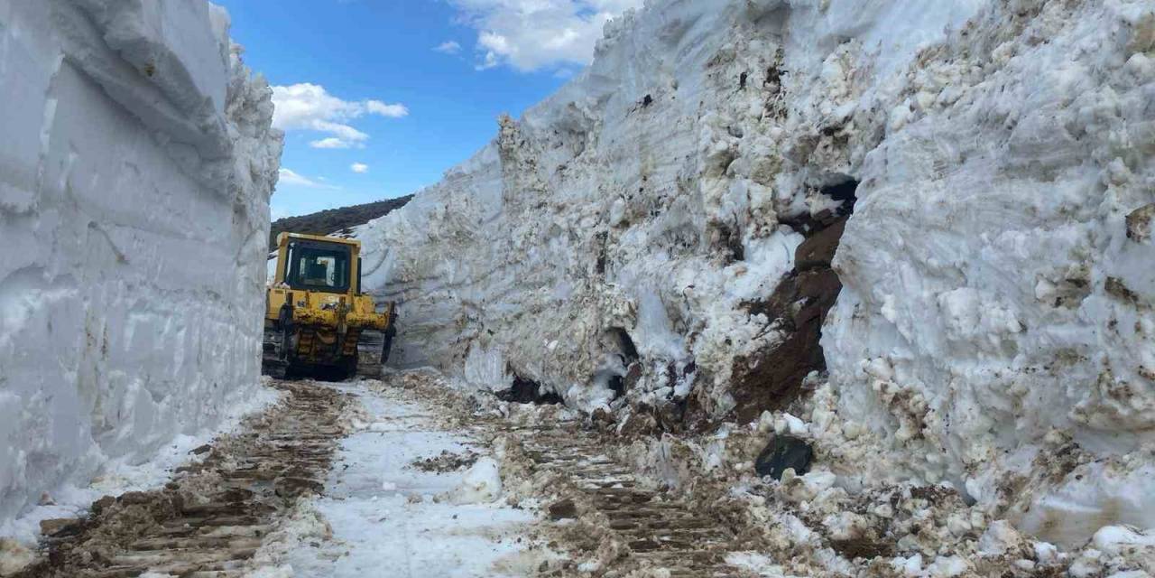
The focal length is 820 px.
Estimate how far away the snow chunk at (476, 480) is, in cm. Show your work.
Opposite edges: (450, 493), (500, 493)
Actual size ≈ 30.8 cm
Size in pixels = 500 - 450 = 50 px
Depth = focal length · actual size / size in pixels = 820 · 30.8 / 50 = 505.1 cm
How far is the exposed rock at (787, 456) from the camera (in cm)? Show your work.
Opposite edges: (755, 459), (813, 458)
Actual size ≈ 34.2 cm
Size in pixels = √((813 - 755)² + (459 - 458)²) = 58 px
Depth = focal length · actual size / size in pixels = 820 · 34.2 / 58 = 483.5 cm
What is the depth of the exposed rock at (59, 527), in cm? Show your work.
Opposite edges: (39, 525), (78, 520)
Actual size ≈ 18.1 cm
Size in pixels = √((78 - 39)² + (525 - 520)²) = 39 px
Depth = focal length · actual size / size in pixels = 820 · 18.1 / 39 = 380.6 cm
